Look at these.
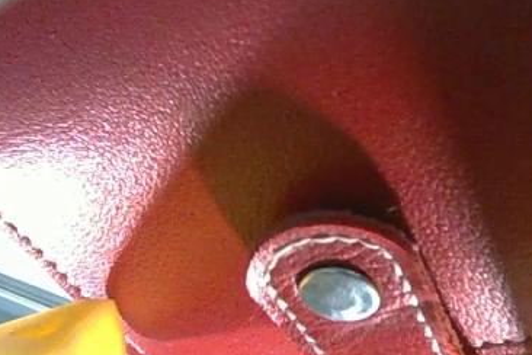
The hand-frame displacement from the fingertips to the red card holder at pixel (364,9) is 0.3 centimetres right, 5.6 centimetres up and 1.0 centimetres back.
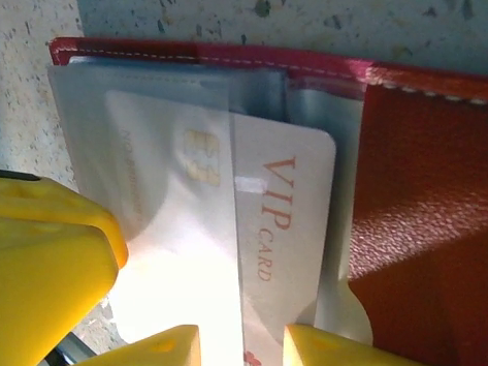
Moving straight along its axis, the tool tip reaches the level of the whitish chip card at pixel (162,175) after 1.8 centimetres.
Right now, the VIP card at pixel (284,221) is 3.4 centimetres from the gripper tips.
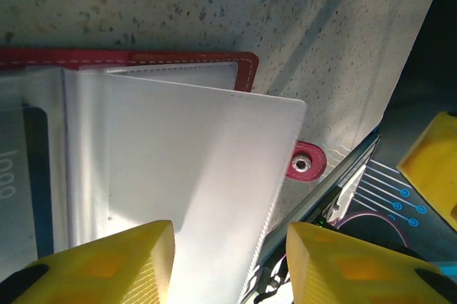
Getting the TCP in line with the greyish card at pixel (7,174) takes 5.0 centimetres left and 3.4 centimetres up.
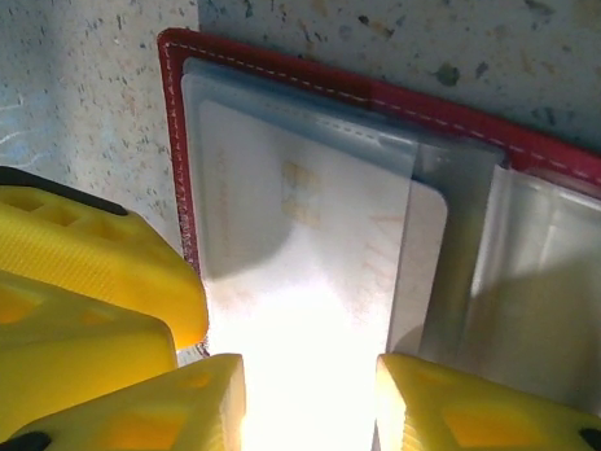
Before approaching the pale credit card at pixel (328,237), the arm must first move 0.3 centimetres right and 2.5 centimetres up.
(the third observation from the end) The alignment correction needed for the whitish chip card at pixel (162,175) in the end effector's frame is 1.8 centimetres left and 3.5 centimetres up.
